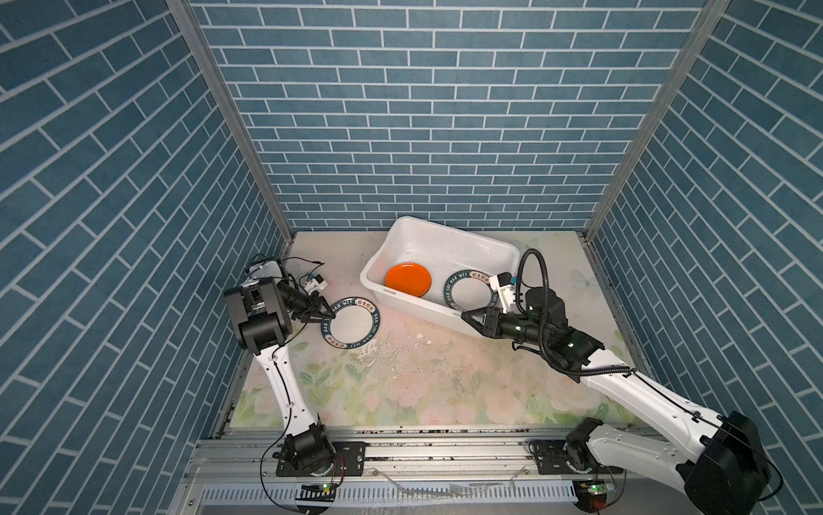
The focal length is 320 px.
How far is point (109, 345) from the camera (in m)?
0.560
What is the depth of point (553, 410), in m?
0.828
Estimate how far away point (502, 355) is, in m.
0.921
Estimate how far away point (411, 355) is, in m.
0.926
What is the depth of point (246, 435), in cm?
80.9
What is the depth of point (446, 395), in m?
0.852
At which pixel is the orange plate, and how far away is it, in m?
(413, 278), 1.063 m
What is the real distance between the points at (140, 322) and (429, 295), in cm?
70.8
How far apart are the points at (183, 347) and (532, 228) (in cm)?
115.3
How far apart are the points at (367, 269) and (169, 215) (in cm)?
47.6
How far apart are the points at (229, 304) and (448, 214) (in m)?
0.800
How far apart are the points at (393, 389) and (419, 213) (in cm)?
63.3
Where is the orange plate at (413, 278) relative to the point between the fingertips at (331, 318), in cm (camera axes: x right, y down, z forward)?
25.1, -12.0, 8.2
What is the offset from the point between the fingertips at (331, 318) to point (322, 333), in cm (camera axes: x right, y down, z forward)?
-1.5, 3.8, -3.5
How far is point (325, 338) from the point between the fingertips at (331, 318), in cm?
6.6
